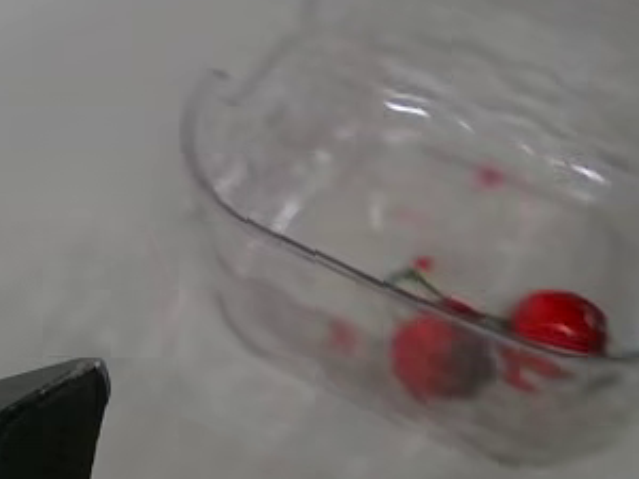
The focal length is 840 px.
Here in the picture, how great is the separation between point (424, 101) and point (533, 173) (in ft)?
0.174

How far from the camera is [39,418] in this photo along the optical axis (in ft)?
0.255

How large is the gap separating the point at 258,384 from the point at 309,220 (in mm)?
73

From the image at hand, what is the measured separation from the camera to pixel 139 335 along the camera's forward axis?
10.56 inches

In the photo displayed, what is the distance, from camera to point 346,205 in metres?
0.313

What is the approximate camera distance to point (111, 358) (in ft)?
0.864

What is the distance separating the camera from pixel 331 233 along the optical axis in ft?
0.998

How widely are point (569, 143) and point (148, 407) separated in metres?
0.197

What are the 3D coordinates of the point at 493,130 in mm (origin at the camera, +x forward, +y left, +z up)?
(342, -70, 43)

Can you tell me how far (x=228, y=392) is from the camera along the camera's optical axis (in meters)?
0.257

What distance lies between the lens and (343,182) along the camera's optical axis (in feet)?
1.054

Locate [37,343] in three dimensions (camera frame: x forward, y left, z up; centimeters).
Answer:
(26.6, 9.0, -3.3)

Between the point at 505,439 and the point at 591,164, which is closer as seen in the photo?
the point at 505,439

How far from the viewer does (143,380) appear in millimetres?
259

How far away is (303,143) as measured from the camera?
325mm

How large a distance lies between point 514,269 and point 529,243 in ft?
0.048

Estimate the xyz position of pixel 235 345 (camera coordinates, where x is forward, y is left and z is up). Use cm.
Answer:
(26.6, 2.7, -3.4)

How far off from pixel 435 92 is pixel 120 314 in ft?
0.527

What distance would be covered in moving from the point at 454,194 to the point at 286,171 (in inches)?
2.53
